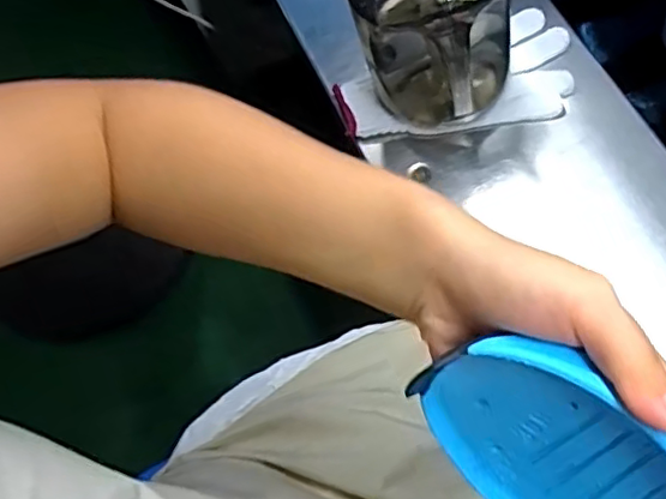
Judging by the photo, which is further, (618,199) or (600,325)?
(618,199)

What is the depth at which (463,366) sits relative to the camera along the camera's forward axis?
24.7cm

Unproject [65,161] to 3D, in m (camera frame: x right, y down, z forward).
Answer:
(-0.105, -0.036, 0.311)

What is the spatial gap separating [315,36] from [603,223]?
0.349m

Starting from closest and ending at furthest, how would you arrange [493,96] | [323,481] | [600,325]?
[600,325] < [323,481] < [493,96]

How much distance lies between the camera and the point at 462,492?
0.505 m

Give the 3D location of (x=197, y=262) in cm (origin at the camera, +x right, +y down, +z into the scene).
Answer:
(-25.5, 2.3, 146.6)

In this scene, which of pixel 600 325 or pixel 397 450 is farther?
pixel 397 450

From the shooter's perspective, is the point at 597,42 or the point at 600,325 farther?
the point at 597,42

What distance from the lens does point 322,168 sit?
29.4 cm

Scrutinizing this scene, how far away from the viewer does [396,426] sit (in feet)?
1.675

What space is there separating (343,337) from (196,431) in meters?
0.136

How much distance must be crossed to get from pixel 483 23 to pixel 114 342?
1169 mm

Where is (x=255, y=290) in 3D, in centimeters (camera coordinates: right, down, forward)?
(-14.8, 8.3, 148.8)

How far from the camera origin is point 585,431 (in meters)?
0.244

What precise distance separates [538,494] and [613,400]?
0.075 m

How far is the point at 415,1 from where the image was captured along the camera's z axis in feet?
1.907

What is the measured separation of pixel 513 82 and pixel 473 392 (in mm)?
431

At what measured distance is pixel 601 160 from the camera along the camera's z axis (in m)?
0.575

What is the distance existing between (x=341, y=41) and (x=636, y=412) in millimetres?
558

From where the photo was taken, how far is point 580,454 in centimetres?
25.2

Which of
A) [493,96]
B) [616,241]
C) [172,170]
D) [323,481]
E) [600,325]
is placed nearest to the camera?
[600,325]

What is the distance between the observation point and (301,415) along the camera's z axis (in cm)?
52.5
